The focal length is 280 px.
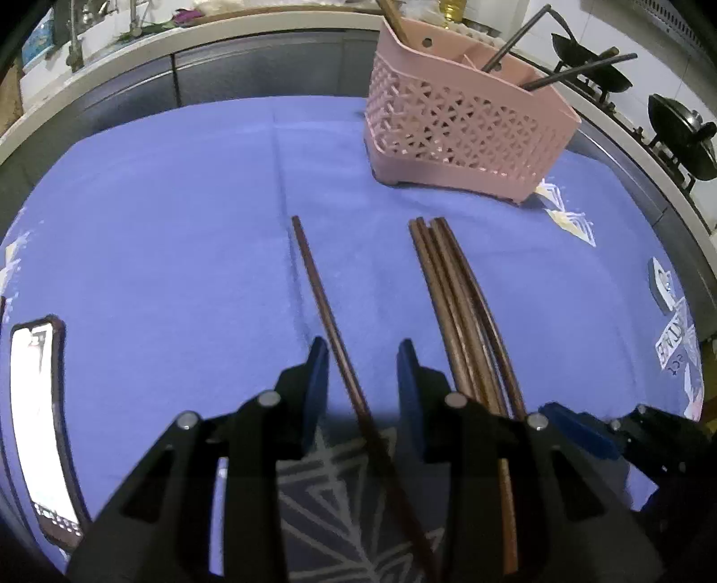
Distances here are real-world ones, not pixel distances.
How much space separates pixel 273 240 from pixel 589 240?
1.029 feet

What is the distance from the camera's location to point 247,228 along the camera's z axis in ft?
0.513

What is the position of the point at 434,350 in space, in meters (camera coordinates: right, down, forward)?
(0.037, 0.034, 0.139)

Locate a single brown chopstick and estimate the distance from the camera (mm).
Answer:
(323, 305), 139 mm

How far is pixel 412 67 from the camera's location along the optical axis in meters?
0.120

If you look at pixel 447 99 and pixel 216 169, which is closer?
pixel 447 99

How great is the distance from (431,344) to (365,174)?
136mm

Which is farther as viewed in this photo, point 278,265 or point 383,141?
point 383,141

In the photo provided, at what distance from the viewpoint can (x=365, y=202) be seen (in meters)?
0.184

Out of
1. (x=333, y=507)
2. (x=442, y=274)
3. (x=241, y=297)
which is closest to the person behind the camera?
(x=333, y=507)

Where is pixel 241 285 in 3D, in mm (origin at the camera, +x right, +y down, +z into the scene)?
(-64, 1, 137)

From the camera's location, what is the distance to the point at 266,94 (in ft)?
1.526

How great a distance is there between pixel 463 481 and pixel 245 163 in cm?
23.1

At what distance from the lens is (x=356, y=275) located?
0.152 meters

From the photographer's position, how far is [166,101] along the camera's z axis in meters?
0.335

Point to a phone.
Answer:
[38,426]

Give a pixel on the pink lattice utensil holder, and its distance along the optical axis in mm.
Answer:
(457, 126), 156 mm

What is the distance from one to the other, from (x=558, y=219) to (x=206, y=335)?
0.317 metres

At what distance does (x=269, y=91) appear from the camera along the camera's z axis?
1.514ft

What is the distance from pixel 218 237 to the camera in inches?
5.90
